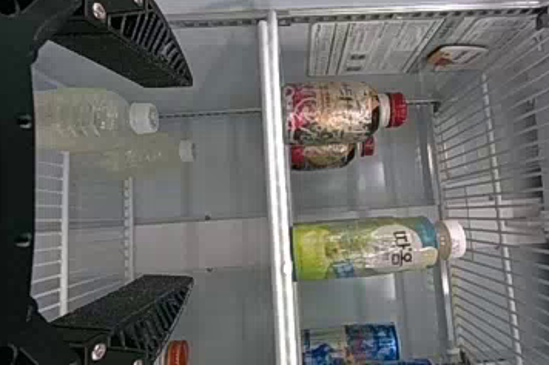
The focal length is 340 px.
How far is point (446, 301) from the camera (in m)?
0.603
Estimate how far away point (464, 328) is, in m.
0.565
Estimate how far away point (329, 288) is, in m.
0.603
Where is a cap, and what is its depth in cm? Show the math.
Position in the image: (142, 111)
Edges: (144, 103), (144, 133)
Size in the image = 133 - 103 = 30 px
Physical size: about 2.9 cm
Depth = focal length * physical size / size in the image = 340 * 2.9 / 30 = 32.9 cm
